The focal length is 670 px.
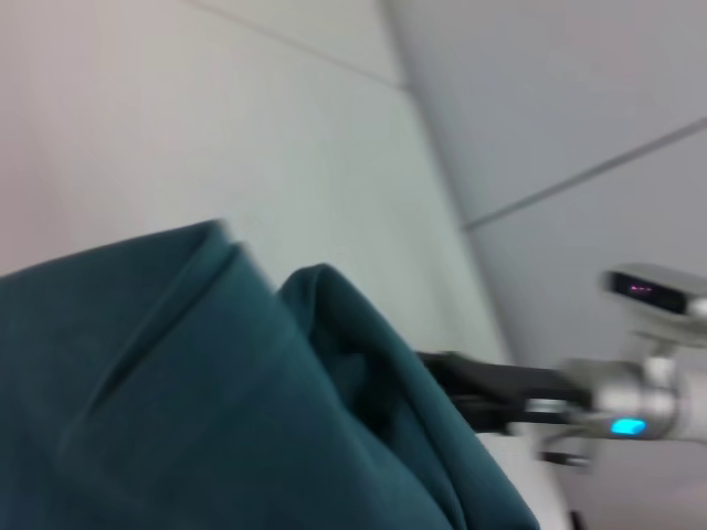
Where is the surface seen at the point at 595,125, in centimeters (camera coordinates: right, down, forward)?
(28.6, -16.5, 77.8)

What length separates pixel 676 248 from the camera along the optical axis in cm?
74.7

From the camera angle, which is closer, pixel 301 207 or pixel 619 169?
pixel 301 207

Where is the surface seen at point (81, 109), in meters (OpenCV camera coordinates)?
(-0.159, -0.096, 0.408)

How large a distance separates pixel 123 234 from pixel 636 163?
0.59 m

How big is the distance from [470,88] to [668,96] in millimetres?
226

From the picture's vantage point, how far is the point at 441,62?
0.86m

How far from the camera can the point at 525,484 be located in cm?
76.9

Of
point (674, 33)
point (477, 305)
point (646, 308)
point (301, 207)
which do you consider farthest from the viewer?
point (477, 305)

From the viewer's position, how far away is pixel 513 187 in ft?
2.71

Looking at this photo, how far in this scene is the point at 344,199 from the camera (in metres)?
0.66

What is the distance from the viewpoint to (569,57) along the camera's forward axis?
787mm

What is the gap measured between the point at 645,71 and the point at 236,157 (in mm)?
488

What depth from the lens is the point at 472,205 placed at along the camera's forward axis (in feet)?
2.80

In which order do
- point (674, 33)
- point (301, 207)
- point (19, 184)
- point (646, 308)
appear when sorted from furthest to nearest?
point (674, 33), point (301, 207), point (646, 308), point (19, 184)

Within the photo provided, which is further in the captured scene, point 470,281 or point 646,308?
point 470,281

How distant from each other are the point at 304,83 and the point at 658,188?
406mm

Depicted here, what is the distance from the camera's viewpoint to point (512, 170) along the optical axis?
82.7 centimetres

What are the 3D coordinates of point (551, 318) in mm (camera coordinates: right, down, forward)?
(248, 59, 816)

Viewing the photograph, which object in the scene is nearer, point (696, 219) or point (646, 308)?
point (646, 308)

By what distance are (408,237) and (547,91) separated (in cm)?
24.8

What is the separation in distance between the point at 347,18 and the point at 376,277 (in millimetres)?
378

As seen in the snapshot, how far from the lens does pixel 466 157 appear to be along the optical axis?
33.56 inches
